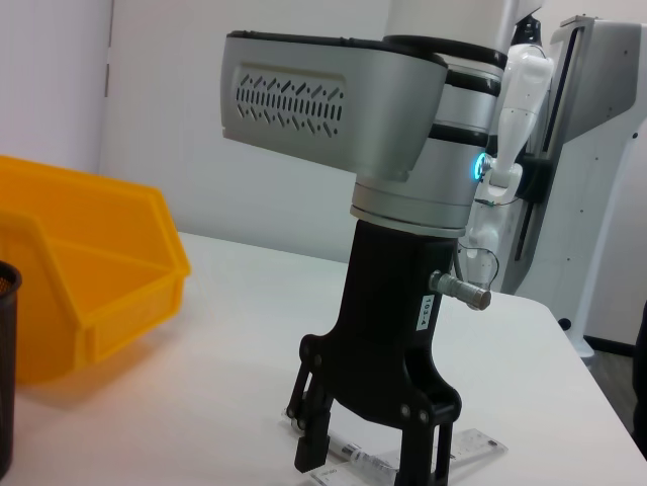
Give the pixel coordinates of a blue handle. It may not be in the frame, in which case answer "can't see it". can't see it
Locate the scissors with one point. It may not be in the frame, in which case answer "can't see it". can't see it
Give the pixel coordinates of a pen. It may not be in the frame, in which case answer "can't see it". <365, 462>
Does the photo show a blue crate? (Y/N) N.
